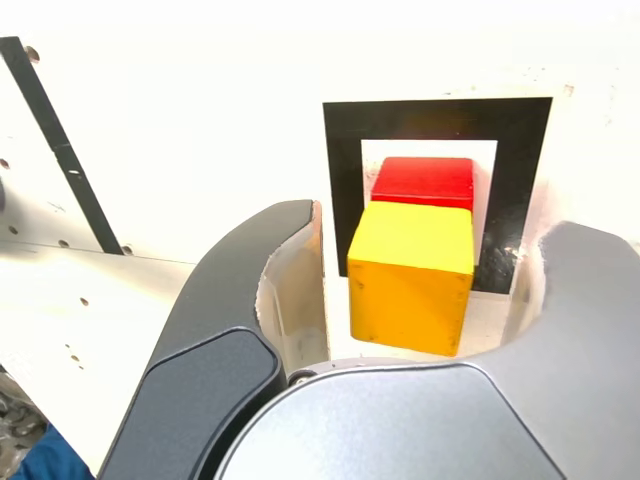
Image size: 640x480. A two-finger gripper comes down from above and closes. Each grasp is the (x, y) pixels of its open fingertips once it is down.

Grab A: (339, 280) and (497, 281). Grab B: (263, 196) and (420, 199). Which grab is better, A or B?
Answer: A

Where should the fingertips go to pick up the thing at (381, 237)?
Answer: [[337, 247], [497, 263]]

